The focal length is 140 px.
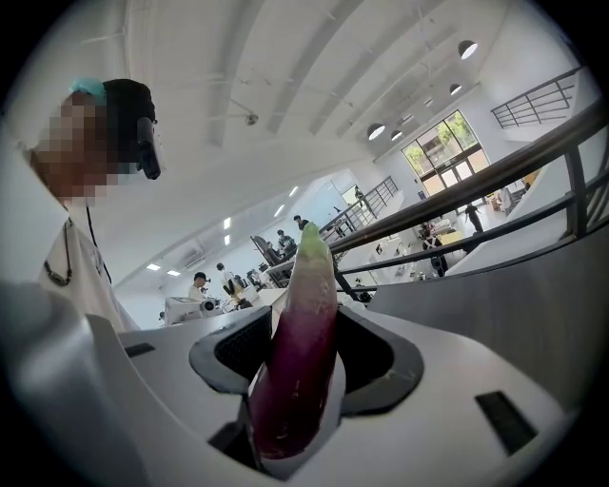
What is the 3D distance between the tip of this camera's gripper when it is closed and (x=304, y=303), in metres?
0.017

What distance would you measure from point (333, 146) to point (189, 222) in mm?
4446

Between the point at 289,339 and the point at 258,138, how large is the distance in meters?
3.671

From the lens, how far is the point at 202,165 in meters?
2.016

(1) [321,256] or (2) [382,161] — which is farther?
(2) [382,161]

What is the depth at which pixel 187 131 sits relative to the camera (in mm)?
1576

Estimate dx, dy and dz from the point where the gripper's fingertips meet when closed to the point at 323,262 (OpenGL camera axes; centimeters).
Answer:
(2.1, 3.5, -0.3)

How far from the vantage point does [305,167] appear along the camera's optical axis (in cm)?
324.6

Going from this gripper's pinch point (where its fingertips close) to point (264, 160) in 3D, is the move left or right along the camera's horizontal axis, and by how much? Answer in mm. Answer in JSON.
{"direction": "left", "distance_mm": 825}

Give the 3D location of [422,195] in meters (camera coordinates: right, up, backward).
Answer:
(5.198, 1.959, -5.109)

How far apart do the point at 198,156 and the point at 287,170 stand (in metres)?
1.791

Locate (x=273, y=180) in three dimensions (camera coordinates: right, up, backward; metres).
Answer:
(-0.611, 1.192, -2.706)

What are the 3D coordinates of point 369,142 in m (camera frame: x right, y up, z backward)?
(2.810, 4.216, -5.178)

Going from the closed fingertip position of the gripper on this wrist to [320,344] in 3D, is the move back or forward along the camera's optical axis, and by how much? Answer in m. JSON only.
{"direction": "back", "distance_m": 0.024}

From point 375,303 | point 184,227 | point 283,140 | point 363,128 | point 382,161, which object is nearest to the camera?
point 375,303

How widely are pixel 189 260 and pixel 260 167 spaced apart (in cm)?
518.7

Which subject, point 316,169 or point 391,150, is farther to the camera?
point 391,150

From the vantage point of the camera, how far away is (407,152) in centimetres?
489.9

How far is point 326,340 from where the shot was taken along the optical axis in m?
0.086

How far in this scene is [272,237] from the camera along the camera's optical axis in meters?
6.419

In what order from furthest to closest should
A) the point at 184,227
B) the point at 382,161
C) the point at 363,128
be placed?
the point at 382,161 > the point at 363,128 > the point at 184,227

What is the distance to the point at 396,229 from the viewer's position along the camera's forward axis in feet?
1.784

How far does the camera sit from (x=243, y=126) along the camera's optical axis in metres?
2.211

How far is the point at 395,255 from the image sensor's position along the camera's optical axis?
446.9cm

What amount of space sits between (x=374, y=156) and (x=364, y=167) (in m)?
1.128

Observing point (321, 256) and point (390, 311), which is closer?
point (321, 256)

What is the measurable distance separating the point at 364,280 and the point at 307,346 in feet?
13.177
